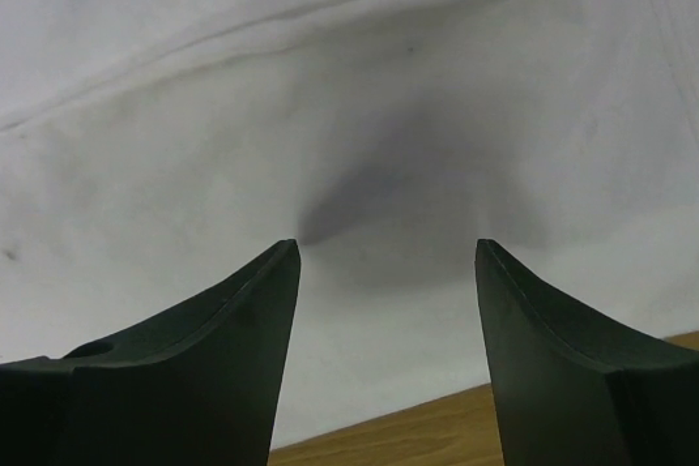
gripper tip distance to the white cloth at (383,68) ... 5.2 cm.
